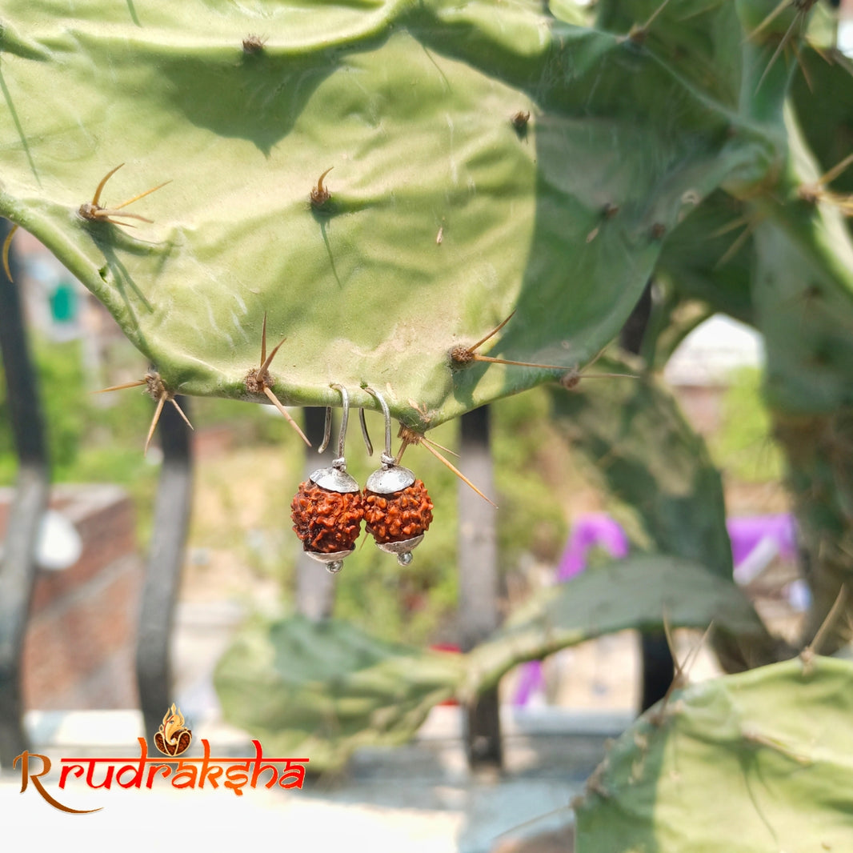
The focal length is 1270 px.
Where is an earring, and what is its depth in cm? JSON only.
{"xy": [330, 504], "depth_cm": 26.7}
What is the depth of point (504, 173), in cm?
28.9
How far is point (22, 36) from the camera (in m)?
0.264
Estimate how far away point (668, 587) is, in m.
0.367
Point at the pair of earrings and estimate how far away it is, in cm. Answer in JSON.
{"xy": [353, 506], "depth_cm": 26.9}
